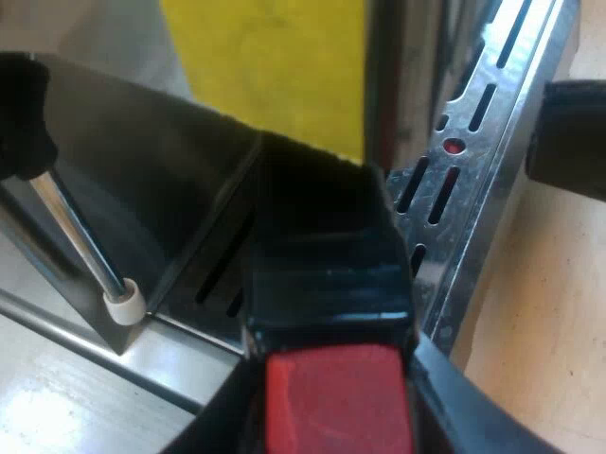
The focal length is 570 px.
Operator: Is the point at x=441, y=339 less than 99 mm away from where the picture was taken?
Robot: No
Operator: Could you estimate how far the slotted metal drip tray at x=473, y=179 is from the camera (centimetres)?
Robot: 27.7 cm.
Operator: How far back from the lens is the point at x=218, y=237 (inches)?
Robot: Roughly 10.4 in from the viewpoint.
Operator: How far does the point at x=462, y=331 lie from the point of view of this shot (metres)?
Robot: 0.247 m, roughly.
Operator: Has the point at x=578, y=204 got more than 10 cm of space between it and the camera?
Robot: Yes
